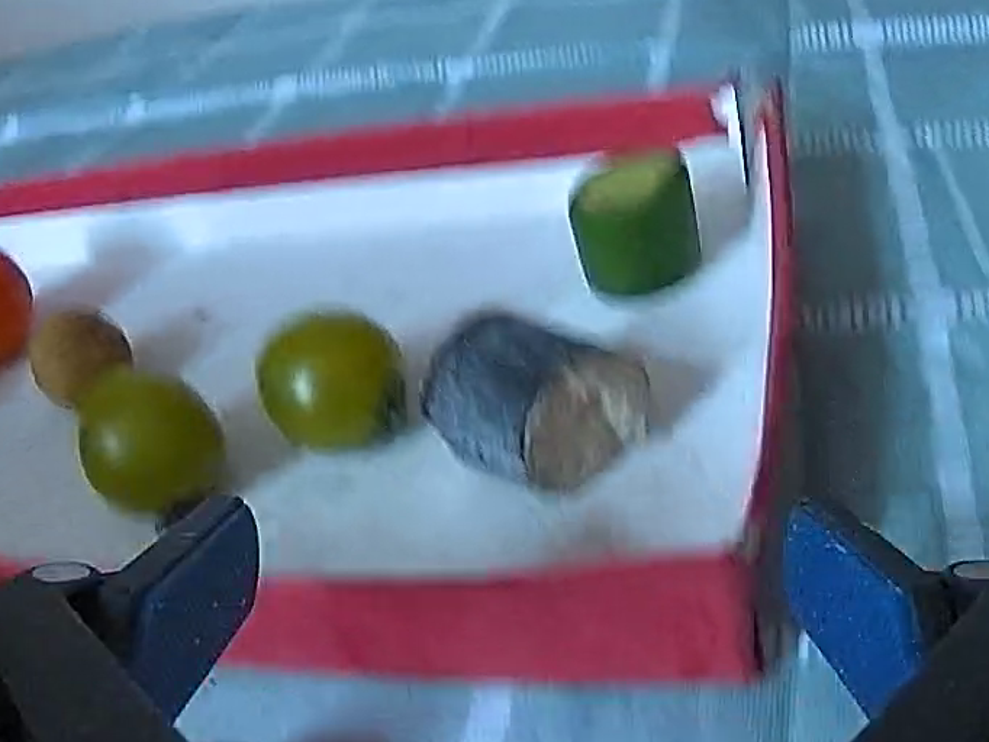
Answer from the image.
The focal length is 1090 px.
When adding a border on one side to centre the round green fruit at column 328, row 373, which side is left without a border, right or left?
Right.

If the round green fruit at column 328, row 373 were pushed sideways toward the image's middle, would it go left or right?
Right.

